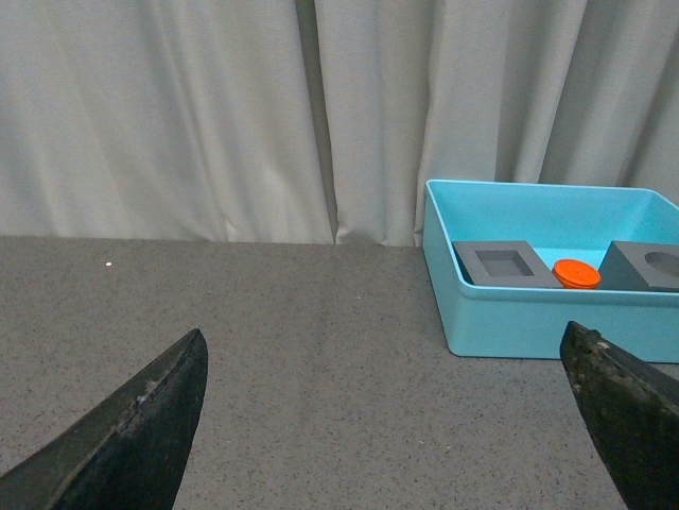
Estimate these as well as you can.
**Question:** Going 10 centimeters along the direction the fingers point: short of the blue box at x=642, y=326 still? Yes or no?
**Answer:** Yes.

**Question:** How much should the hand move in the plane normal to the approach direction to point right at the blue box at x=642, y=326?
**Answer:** 292 millimeters right, 194 millimeters down.

